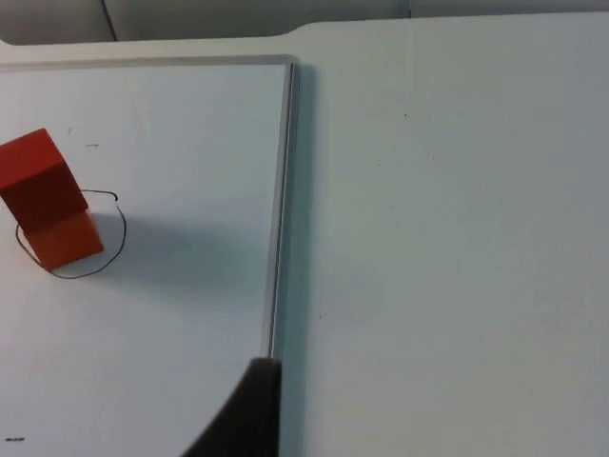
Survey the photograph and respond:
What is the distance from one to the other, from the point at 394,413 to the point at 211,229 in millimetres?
219

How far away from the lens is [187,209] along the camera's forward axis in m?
0.518

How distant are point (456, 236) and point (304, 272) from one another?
0.131m

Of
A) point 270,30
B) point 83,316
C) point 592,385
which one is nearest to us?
point 592,385

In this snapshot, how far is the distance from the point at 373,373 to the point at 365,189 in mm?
185

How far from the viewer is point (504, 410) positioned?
0.386 m

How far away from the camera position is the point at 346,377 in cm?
40.9

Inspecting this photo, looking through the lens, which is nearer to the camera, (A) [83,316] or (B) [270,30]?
(A) [83,316]

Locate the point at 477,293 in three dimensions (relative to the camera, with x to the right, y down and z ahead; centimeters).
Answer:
(13.3, 3.7, 44.7)

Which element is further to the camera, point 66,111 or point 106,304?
point 66,111

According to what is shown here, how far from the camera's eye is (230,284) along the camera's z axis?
464 mm

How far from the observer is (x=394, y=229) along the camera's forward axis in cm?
49.5

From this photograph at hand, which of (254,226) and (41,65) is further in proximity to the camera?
(41,65)

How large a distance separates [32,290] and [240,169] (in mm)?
206

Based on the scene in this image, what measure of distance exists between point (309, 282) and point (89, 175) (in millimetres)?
246

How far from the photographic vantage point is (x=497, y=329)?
42.6 centimetres

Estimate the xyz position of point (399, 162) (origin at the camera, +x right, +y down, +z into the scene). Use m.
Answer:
(0.090, -0.078, 0.548)

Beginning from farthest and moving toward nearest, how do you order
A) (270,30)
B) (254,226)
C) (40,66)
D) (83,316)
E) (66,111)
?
(270,30)
(40,66)
(66,111)
(254,226)
(83,316)

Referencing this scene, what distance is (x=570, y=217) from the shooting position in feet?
1.607

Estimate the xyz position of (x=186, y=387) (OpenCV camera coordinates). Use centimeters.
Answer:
(-8.3, 10.0, 40.9)

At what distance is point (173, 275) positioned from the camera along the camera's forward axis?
472 mm

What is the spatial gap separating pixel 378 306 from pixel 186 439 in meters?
0.168

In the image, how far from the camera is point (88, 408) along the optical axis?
0.403m
